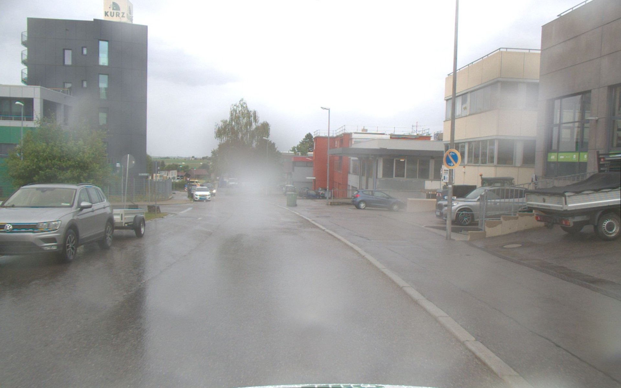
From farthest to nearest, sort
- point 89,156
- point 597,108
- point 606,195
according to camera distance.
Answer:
point 597,108 → point 89,156 → point 606,195

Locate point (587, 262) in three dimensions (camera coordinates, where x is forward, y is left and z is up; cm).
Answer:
(1048, -546, -137)

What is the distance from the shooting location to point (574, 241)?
43.0ft

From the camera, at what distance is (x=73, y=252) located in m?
11.2

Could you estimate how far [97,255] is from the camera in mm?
12191

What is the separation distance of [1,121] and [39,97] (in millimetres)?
4744

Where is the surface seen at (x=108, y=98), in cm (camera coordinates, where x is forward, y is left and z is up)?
(6665, 2643, 1129)

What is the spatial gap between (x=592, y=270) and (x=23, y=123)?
59.6 m

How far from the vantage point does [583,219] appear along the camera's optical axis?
14.2 m

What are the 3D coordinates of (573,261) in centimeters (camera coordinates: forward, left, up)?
(1068, -528, -138)

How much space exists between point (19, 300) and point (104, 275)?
2.12m

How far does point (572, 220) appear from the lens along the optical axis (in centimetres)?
1269

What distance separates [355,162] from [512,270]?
196 feet

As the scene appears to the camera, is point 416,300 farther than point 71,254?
No

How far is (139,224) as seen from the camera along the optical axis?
16.9 meters

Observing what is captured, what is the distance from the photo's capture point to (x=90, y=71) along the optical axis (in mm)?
66889

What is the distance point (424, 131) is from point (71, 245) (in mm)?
68384

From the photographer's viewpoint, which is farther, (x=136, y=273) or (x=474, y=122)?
(x=474, y=122)

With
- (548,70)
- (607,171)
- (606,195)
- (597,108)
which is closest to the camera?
(606,195)

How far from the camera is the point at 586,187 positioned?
13416 mm

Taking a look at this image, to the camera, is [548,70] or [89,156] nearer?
[89,156]

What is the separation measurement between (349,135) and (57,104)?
3776 cm

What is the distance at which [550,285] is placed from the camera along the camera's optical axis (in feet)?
27.8
